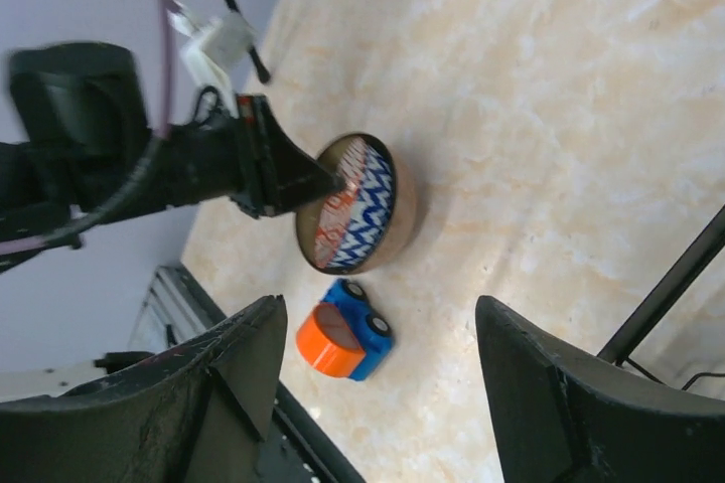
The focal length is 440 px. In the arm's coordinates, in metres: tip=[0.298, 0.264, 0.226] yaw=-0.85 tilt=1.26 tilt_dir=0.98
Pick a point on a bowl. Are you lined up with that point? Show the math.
Bowl: at (354, 225)
Going straight down, the gripper lands at: (571, 341)
Gap right in the image ≈ -0.136 m
Gap up in the image ≈ 0.095 m
Image right, in the arm's axes = (cos(yaw), sin(yaw)) = (cos(-0.85), sin(-0.85)) = (0.660, -0.751)
Image up, in the arm's axes = (-sin(yaw), cos(yaw)) = (0.751, 0.660)
Move = gap right × image right + gap up × image up = -0.136 × (0.660, -0.751) + 0.095 × (0.751, 0.660) = (-0.018, 0.165) m
Target = tip + move = (0.298, 0.264) + (-0.018, 0.165) = (0.280, 0.429) m
Length of the move = √((-0.018)² + 0.165²) = 0.166 m
Lined up (within 0.02 m)? 0.166 ≥ 0.02, so no
